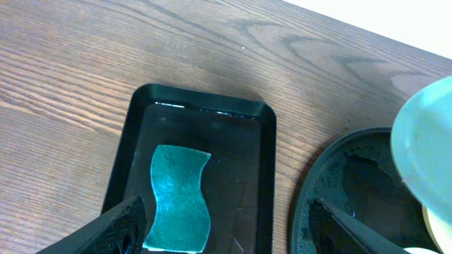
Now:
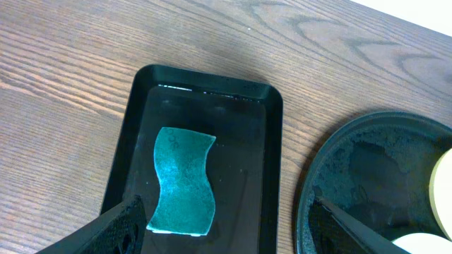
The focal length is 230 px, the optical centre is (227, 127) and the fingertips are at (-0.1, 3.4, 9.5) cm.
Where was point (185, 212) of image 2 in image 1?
[180, 229]
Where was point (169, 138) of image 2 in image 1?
[165, 156]
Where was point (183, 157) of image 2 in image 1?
[178, 174]
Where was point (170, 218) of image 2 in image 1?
[166, 236]
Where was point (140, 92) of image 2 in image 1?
[137, 109]
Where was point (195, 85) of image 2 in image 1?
[191, 102]
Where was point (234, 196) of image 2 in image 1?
[230, 212]
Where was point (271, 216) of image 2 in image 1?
[266, 231]
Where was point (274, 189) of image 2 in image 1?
[269, 204]
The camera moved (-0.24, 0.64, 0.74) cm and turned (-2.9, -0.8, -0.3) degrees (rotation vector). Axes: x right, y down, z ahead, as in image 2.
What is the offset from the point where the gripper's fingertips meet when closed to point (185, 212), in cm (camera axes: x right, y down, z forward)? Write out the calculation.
Same point in image 1: (180, 229)
Lens distortion: small
Corrected for the turn = (180, 229) rotated by (2.9, 0.8, 0.3) degrees = (184, 215)
Parallax in y = 215 - 212 = 3 px, too small to triangulate
Depth by eye ≈ 24.9 cm
Right of the camera = (x - centre x) * depth / focal length = (185 - 227) * 24.9 / 230 = -4.5 cm
Down from the camera = (y - centre y) * depth / focal length = (212 - 127) * 24.9 / 230 = 9.2 cm
Offset = (right, down, depth) - fingertips = (-4.5, 9.2, 24.9) - (-0.1, 3.4, 9.5) = (-4.4, 5.8, 15.4) cm
Between the fingers? no
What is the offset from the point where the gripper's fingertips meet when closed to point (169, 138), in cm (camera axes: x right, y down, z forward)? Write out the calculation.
Same point in image 1: (165, 156)
Lens distortion: small
Corrected for the turn = (165, 156) rotated by (2.9, 0.8, 0.3) degrees = (169, 144)
Parallax in y = 144 - 138 = 6 px, too small to triangulate
Depth by eye ≈ 27.0 cm
Right of the camera = (x - centre x) * depth / focal length = (169 - 227) * 27.0 / 230 = -6.8 cm
Down from the camera = (y - centre y) * depth / focal length = (138 - 127) * 27.0 / 230 = 1.3 cm
Offset = (right, down, depth) - fingertips = (-6.8, 1.3, 27.0) - (-0.1, 3.4, 9.5) = (-6.7, -2.1, 17.5) cm
Between the fingers? no
